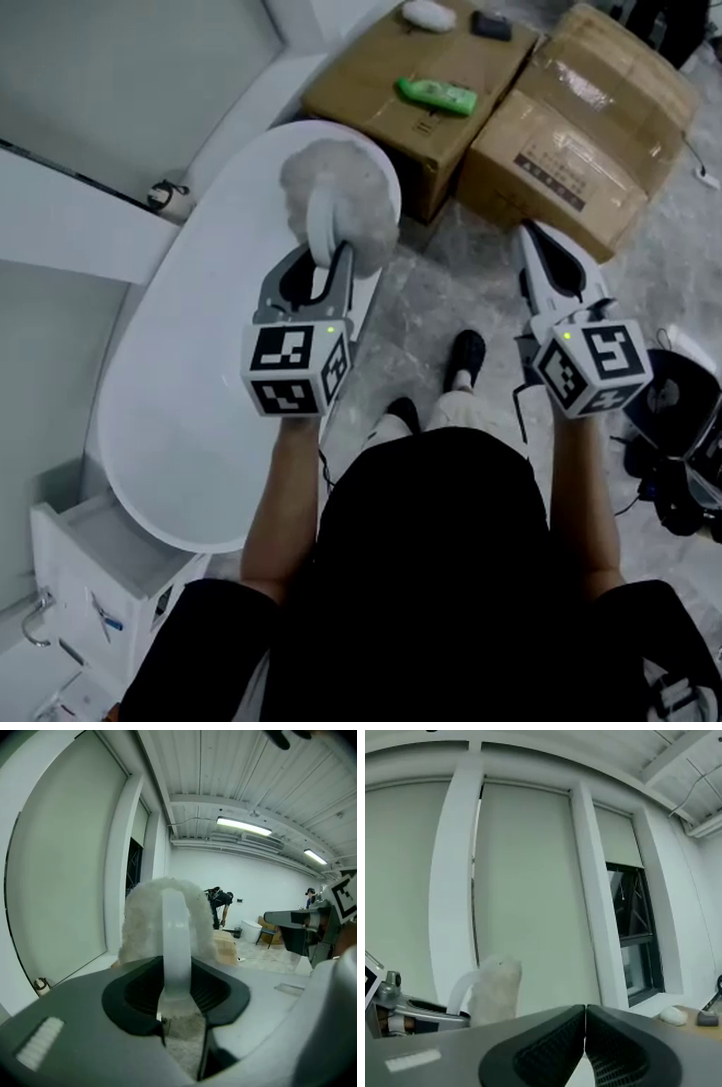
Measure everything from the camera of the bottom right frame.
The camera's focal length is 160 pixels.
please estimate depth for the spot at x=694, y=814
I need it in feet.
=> 5.8ft
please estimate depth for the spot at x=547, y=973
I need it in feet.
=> 3.4ft
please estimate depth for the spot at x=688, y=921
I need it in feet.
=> 4.4ft
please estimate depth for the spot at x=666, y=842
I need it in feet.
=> 5.1ft
